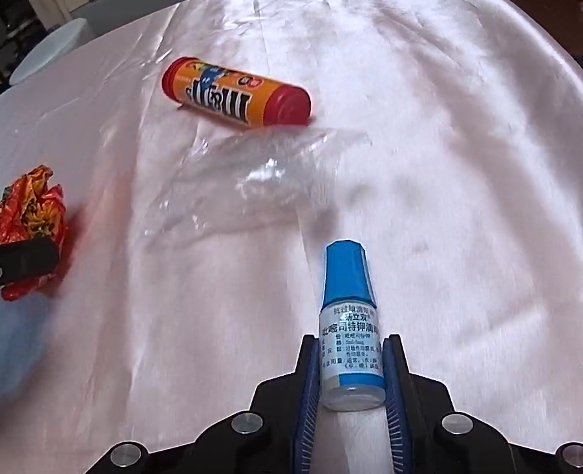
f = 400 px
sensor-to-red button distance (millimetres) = not visible
pixel of the small blue-capped dropper bottle = <349, 338>
